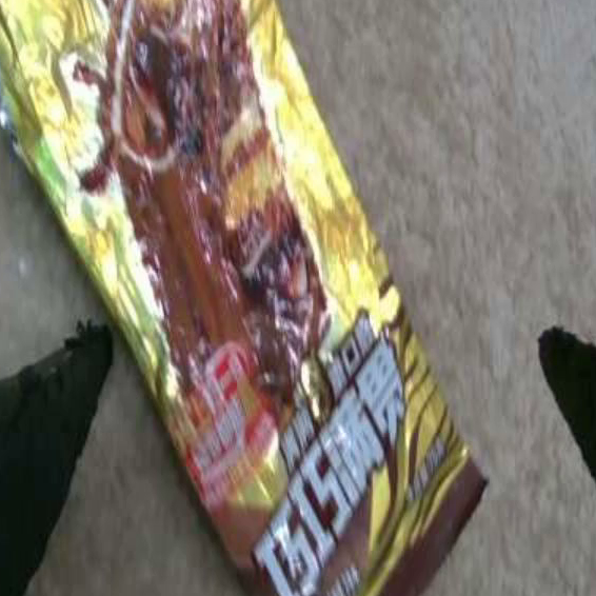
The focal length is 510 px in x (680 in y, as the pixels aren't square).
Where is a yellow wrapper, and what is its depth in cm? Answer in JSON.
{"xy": [244, 309], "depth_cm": 12.1}
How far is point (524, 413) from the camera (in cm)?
17.5
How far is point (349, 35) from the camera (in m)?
0.16
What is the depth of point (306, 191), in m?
0.13
